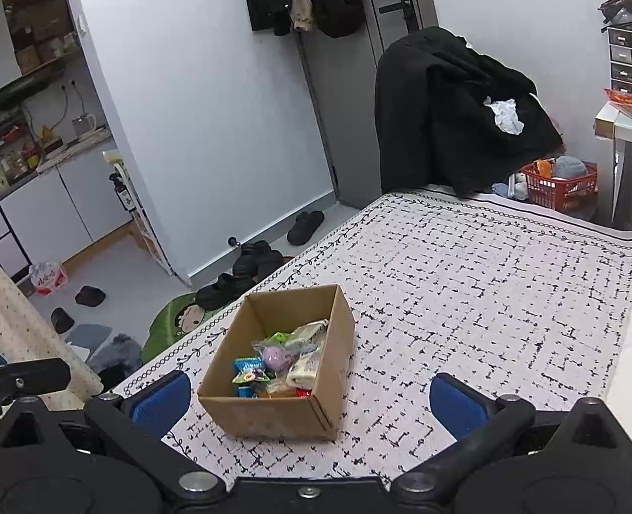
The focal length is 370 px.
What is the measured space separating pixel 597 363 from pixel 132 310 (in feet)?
5.98

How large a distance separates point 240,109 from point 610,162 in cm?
145.5

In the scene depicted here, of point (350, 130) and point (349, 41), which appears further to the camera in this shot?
point (350, 130)

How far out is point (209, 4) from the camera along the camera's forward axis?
1.31 meters

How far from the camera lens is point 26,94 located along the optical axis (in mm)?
2015

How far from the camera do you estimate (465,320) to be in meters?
0.52

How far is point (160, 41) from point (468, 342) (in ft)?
4.98

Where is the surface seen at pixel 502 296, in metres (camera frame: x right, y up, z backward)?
(0.296, -0.059, -0.537)

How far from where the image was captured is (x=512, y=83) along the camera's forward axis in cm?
82.9

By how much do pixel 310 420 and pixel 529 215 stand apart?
61.3 cm

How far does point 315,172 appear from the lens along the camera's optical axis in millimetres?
1953

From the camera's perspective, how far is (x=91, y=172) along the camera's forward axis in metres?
2.27

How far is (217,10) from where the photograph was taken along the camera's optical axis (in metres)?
1.34

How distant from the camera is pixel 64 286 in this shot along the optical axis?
2.11 meters

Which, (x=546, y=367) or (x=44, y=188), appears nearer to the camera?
(x=546, y=367)

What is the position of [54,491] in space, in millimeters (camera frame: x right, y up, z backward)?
(-43, -38, -41)

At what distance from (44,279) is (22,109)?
139.3cm

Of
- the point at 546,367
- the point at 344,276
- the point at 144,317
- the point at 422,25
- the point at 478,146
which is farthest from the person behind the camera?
the point at 144,317

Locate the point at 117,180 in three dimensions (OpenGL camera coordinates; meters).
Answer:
(-0.982, 0.394, -1.640)

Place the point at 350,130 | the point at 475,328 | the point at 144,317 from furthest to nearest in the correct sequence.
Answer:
1. the point at 350,130
2. the point at 144,317
3. the point at 475,328

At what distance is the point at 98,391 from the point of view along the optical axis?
88.5 cm

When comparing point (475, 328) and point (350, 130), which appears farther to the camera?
point (350, 130)

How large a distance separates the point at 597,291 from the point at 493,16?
3.078 ft
